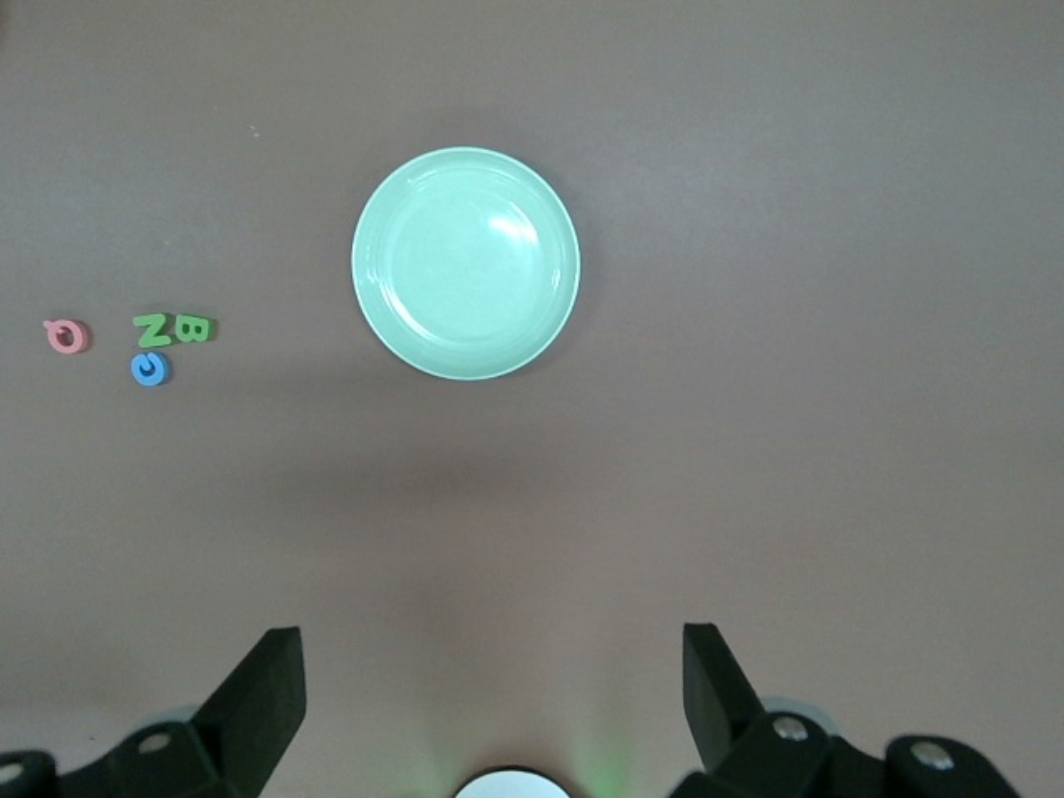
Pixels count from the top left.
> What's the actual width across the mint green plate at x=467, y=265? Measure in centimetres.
Roughly 20 centimetres.
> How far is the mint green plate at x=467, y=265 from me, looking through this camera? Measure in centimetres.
Roughly 58 centimetres.
